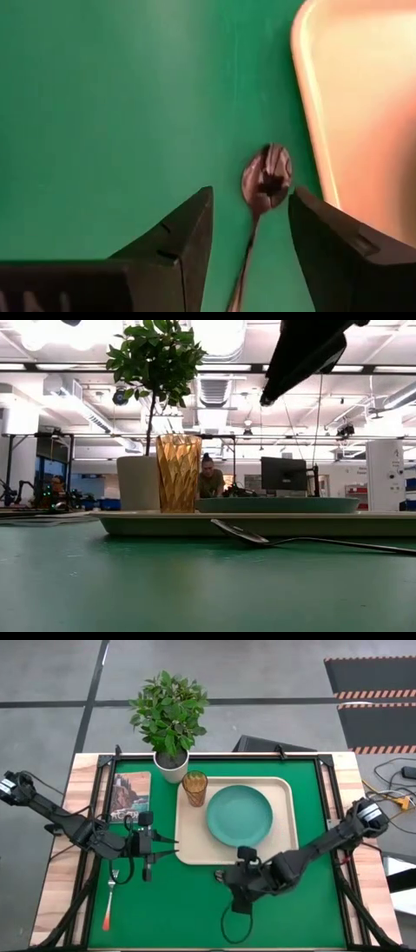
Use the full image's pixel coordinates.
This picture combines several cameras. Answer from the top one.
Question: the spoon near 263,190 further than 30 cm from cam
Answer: no

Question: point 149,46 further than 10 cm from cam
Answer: yes

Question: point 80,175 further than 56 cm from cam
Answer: no

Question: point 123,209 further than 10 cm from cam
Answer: yes

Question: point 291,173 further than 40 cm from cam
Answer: no

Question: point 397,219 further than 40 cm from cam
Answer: no

